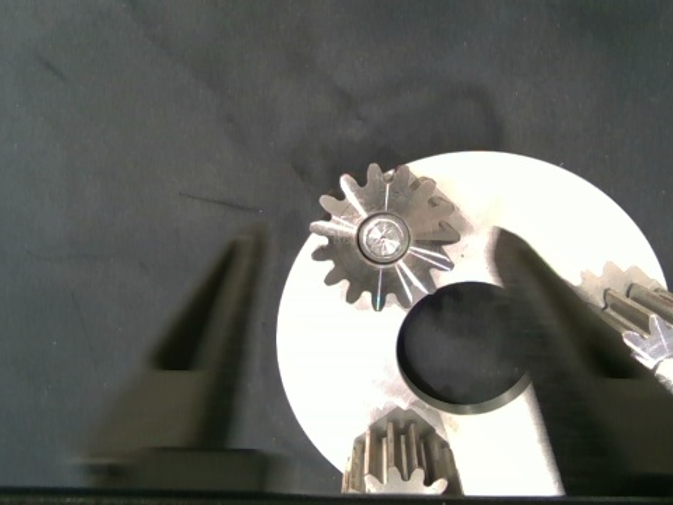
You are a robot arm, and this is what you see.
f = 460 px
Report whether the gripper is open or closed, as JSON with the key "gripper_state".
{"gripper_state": "open"}
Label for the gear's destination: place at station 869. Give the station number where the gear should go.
Station 869
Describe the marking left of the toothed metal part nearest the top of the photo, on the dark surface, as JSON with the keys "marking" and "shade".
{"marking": "thin line-like scratch", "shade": "dark"}
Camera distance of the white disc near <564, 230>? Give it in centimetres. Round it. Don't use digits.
Fifteen centimetres
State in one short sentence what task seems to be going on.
A gripper seems to be assembling or handling gears on a round metal plate.
